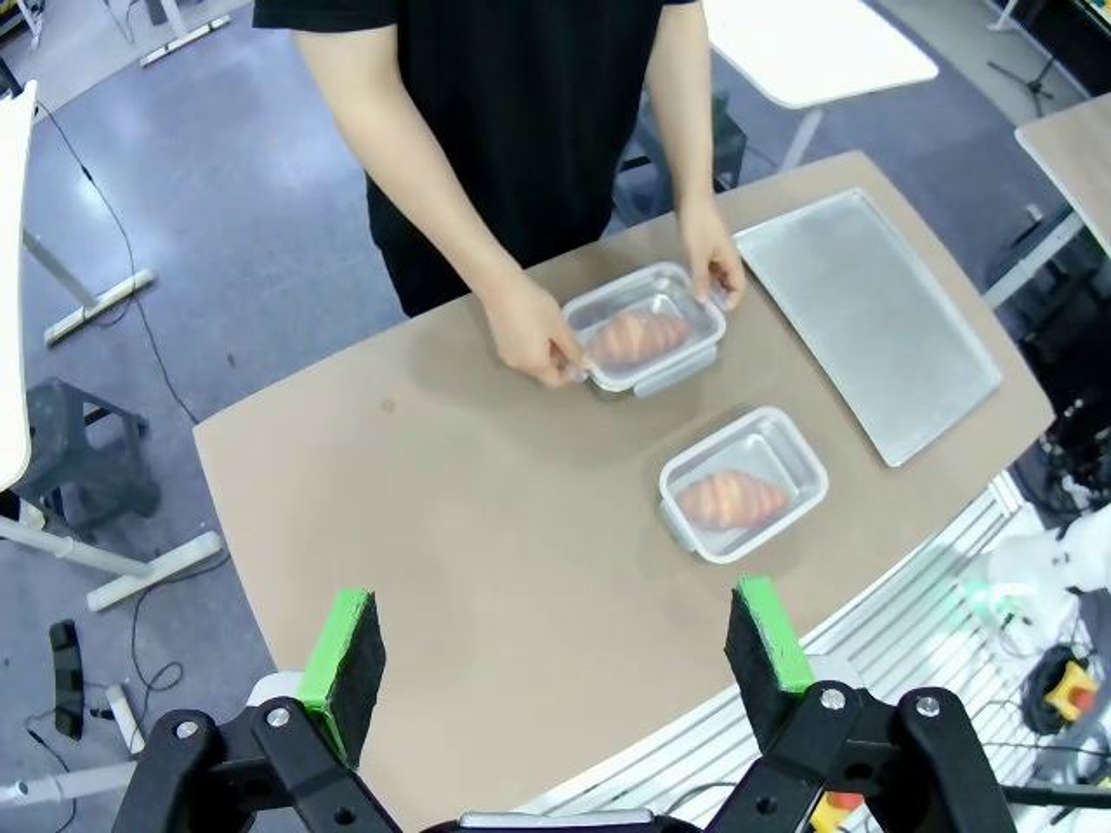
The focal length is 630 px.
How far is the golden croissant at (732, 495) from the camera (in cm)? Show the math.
Physical span ≈ 6.4 cm
Edges: (732, 472), (732, 526)
Span in the image = 526 - 472 = 54 px
Depth = focal length * physical span / span in the image = 630 * 6.4 / 54 = 74.7 cm
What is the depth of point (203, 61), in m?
2.272
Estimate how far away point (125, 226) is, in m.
1.909
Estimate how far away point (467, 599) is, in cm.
69.4
